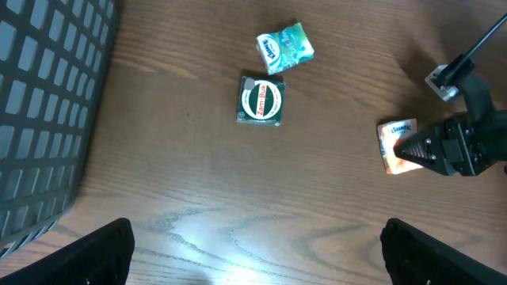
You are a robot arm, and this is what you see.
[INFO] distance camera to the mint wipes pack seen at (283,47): 0.357 meters
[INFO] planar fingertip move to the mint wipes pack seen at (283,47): 0.039 meters right, 0.035 meters up
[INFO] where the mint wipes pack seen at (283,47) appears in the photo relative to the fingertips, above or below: above
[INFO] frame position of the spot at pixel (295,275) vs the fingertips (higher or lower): lower
